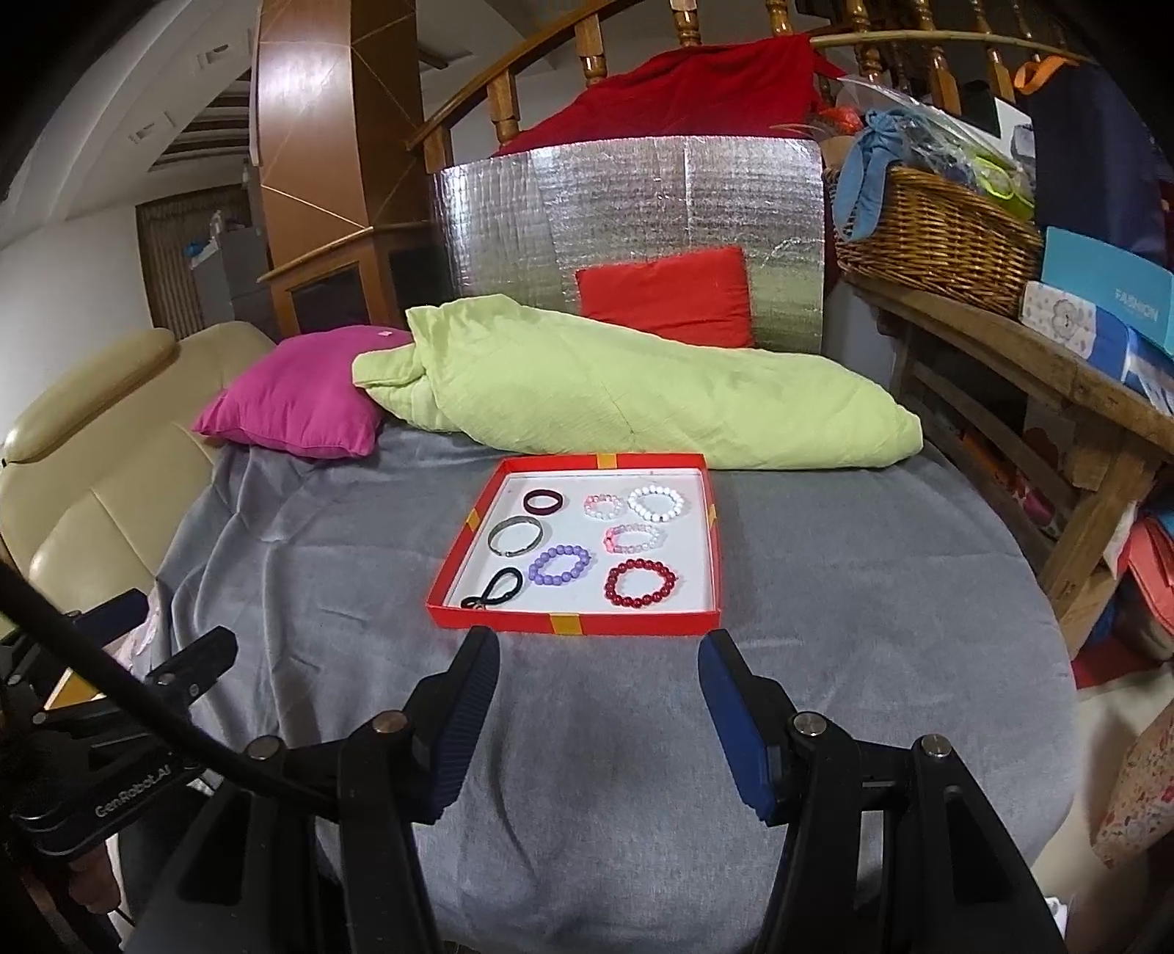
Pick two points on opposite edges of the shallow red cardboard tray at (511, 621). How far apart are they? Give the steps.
Real size ≈ 28.1 cm
Edges: (453, 544), (718, 544)
Size in pixels = 718 - 453 = 265 px
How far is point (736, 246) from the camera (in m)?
0.91
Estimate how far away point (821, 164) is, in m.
0.70
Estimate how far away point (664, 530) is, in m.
0.48
